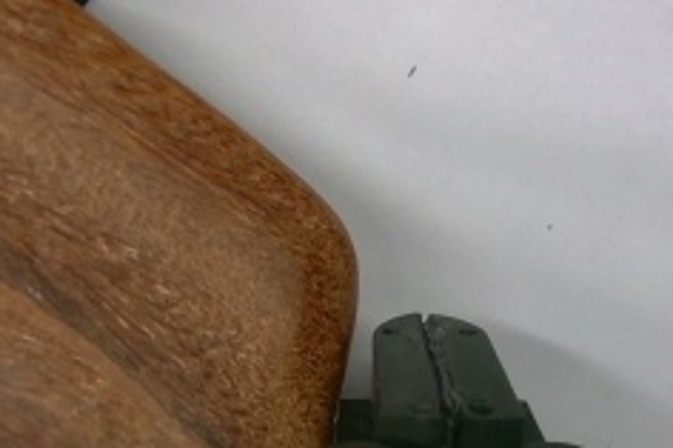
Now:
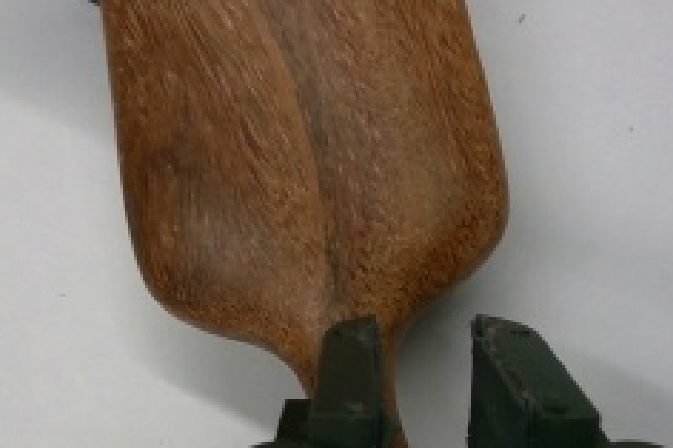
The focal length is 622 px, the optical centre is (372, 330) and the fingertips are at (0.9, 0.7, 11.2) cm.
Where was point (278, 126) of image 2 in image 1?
[6, 332]
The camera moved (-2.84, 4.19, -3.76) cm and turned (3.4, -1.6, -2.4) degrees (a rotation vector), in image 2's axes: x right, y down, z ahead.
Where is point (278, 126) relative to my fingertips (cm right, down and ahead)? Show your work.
In image 1: (6, 332)
Lens distortion: small
Corrected for the turn = (6, 332) rotated by (-3.4, 1.6, 2.4) degrees = (28, 354)
Shift in x = 28 - 278 = -250 px
Pixels from centre = 28 - 372 = -344 px
Depth = (focal length · move right - pixels from centre · move ahead) / shift = (622 · (-2.84) - (-344) · (-3.76)) / (-250) = (-1766.48 - 1293.44) / (-250) = -3059.92 / (-250) = 12.2 cm
Right of the camera = (x - centre x) · depth / focal length = (278 - 372) · 12.2 / 622 = -1.8 cm
Down from the camera = (y - centre y) · depth / focal length = (126 - 330) · 12.2 / 622 = -4.0 cm
Offset = (right, down, depth) - fingertips = (-1.8, -4.0, 12.2) - (0.9, 0.7, 11.2) = (-2.7, -4.7, 1.0) cm
Between the fingers? no
